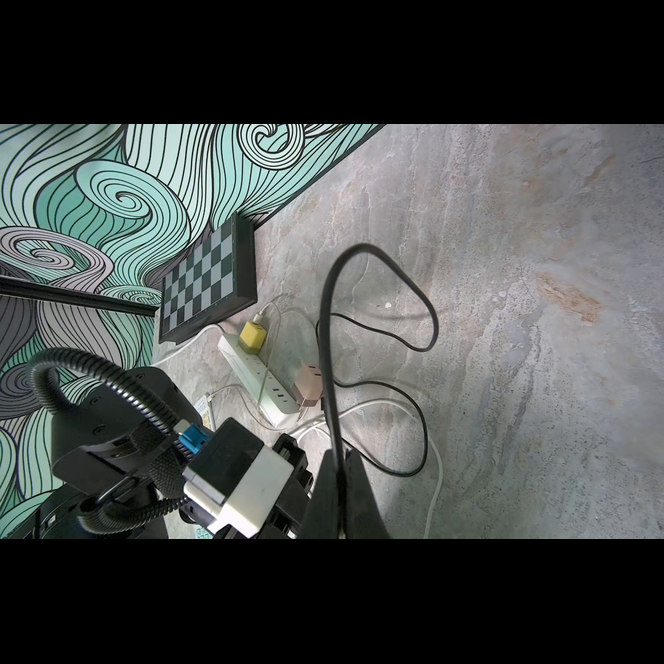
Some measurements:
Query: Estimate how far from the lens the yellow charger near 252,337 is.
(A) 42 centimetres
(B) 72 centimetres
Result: A
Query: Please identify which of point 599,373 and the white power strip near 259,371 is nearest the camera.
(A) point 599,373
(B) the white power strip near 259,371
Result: A
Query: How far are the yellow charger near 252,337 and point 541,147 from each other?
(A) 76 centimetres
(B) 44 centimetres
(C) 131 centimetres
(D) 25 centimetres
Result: B
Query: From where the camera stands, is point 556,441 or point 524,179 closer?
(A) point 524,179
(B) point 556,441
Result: B
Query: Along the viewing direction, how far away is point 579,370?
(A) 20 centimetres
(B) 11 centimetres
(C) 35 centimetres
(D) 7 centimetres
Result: A
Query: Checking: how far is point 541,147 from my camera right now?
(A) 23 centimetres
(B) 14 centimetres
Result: A
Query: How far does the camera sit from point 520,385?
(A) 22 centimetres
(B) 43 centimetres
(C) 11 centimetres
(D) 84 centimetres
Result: A
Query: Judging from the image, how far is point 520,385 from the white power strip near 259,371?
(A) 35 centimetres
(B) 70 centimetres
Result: A
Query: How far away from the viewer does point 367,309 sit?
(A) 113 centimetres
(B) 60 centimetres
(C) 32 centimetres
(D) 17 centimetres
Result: C
